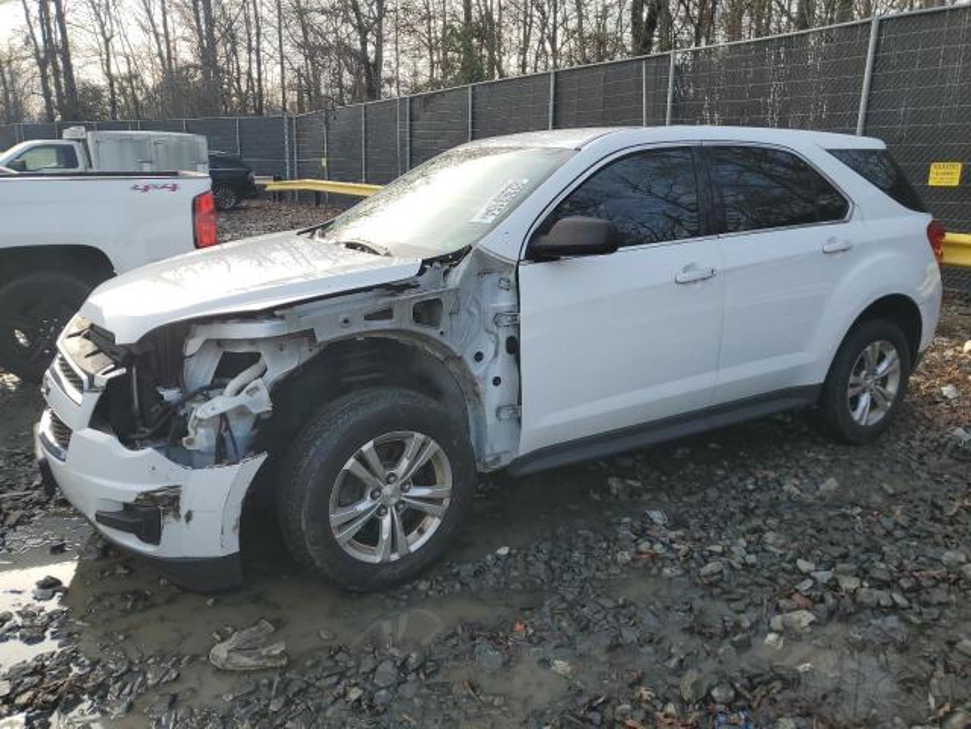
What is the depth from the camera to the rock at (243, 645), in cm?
275.2
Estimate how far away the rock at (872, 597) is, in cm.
309.2
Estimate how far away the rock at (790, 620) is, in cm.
296.9
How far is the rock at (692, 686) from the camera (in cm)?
260.4
